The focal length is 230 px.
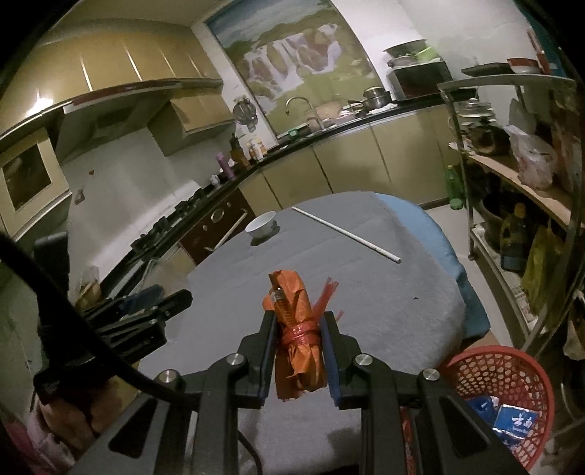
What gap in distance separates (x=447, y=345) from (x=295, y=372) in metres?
0.239

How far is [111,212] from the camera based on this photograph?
40.08 inches

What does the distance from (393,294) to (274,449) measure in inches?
11.24

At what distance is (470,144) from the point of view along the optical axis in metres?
0.644

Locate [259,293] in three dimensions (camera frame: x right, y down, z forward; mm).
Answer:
(-83, 85, 509)

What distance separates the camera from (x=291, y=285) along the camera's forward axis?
0.418ft

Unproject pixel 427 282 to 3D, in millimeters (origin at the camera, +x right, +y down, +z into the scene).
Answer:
(202, 40, 301)

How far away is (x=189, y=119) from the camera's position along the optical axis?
4.311ft

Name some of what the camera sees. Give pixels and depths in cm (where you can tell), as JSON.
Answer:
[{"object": "red basket", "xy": [512, 372]}, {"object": "counter", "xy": [383, 311], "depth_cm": 31.3}]

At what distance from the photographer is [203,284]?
699 millimetres

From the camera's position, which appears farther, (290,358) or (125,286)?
(125,286)

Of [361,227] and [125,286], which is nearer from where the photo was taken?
[361,227]

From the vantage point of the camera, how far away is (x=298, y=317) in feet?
0.373

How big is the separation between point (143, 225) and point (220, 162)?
0.757 m

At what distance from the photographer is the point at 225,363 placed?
7.6 cm

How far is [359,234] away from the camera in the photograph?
506mm

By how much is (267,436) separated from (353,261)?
0.352m
